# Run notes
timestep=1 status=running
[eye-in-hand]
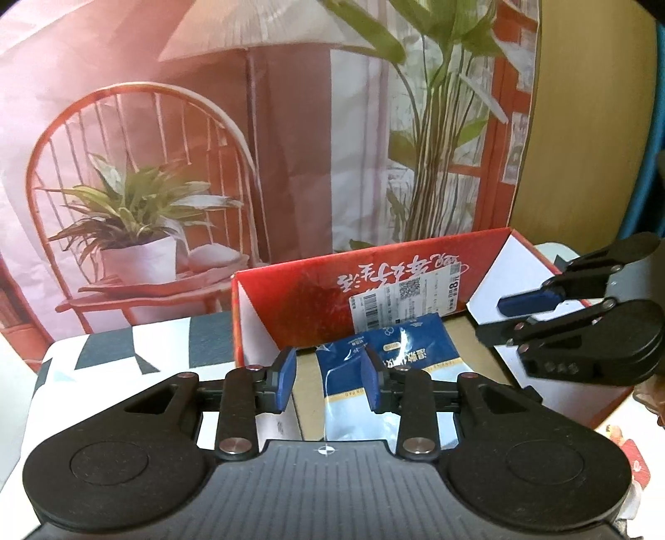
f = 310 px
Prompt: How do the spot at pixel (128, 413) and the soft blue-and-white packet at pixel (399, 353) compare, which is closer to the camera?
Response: spot at pixel (128, 413)

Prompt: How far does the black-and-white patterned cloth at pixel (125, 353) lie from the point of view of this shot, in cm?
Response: 33.8

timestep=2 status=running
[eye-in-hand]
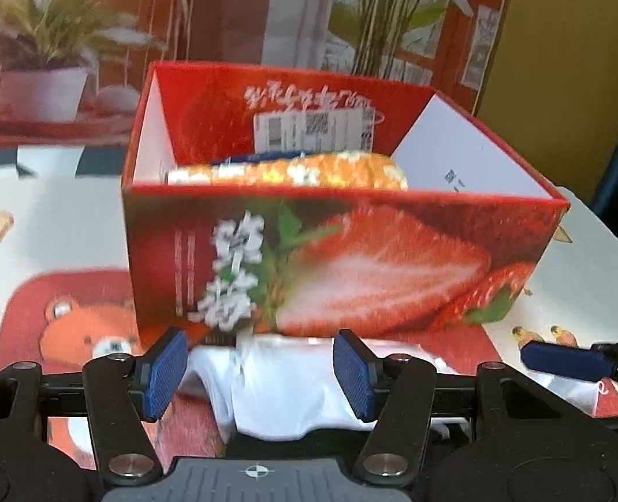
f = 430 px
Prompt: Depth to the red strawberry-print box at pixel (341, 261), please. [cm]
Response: 25.1

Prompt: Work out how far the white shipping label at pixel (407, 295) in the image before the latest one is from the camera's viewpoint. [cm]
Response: 31.1

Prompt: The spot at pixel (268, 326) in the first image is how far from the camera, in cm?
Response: 29.1

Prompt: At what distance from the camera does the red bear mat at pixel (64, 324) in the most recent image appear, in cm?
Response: 26.4

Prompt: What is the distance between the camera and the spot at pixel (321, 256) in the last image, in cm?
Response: 24.5

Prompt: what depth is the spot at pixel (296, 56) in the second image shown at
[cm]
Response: 58.2

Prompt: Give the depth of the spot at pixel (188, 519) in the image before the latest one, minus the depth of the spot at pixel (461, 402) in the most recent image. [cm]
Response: -5.4

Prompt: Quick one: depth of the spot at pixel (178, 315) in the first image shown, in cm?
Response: 52.3

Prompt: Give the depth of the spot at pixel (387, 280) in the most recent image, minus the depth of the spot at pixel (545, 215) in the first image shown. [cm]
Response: -24.5

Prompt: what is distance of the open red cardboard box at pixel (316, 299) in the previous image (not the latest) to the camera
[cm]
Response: 28.6

